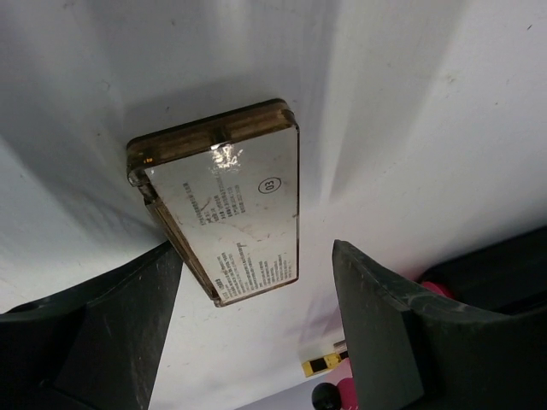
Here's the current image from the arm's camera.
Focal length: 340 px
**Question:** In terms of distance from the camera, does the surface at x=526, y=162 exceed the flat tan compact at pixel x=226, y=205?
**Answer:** yep

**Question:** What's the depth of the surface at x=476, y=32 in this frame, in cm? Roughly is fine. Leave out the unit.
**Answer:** 11

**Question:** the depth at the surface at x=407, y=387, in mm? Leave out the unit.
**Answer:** 69

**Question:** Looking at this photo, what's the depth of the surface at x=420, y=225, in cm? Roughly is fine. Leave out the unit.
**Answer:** 23

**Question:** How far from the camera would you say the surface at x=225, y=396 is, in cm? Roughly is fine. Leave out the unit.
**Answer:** 61

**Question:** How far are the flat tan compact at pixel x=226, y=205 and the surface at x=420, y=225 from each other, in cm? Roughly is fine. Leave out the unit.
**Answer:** 16

